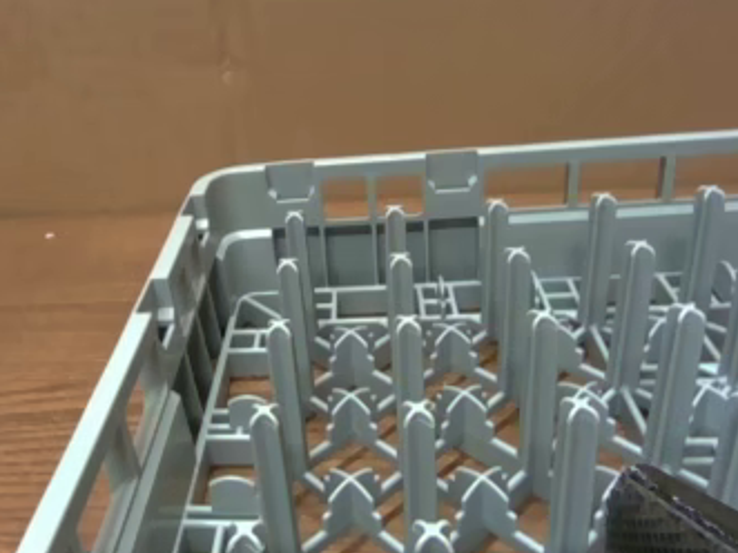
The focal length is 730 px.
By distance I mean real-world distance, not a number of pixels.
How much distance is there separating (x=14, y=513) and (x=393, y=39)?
425 millimetres

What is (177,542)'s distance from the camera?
0.30 metres

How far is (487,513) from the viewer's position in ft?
1.04

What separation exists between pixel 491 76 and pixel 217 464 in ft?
1.22

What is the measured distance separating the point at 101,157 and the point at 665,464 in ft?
1.63

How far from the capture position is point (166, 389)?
1.039 feet

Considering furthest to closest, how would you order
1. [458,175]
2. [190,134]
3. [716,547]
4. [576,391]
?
1. [190,134]
2. [458,175]
3. [576,391]
4. [716,547]

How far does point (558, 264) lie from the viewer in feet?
1.50

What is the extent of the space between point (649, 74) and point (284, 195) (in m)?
0.32

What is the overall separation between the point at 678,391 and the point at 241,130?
40.9 cm

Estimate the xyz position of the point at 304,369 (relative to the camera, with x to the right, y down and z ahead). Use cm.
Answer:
(-3.7, 5.0, 39.7)

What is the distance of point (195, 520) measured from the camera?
32.0 centimetres

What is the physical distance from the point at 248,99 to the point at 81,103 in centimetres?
14.8

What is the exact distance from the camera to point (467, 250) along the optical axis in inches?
18.31

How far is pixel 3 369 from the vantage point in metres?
0.44

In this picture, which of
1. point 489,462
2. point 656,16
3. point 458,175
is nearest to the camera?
point 489,462

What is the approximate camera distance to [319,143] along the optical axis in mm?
607

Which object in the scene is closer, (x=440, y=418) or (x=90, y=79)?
(x=440, y=418)

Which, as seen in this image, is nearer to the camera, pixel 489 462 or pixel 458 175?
pixel 489 462

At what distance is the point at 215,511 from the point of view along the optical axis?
0.33m

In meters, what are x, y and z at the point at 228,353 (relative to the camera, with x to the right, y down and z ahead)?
(-0.081, 0.044, 0.411)

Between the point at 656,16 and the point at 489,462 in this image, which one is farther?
the point at 656,16

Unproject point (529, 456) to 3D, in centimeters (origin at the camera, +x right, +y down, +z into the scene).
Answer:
(6.6, 7.6, 32.5)
